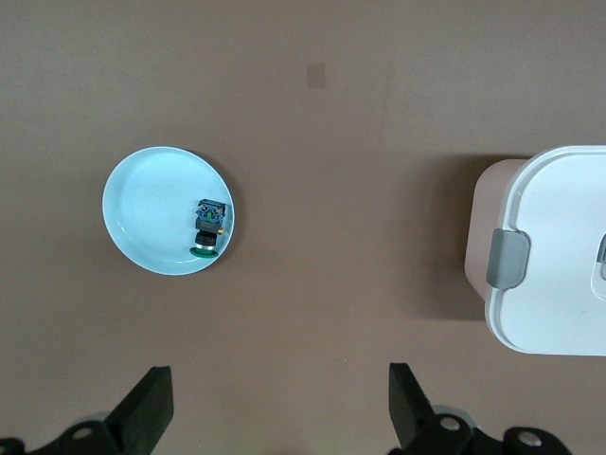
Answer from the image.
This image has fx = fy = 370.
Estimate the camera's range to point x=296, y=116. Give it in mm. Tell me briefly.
Looks like 496 mm.
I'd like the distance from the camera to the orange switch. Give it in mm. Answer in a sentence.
I can't tell, because I don't see any orange switch.
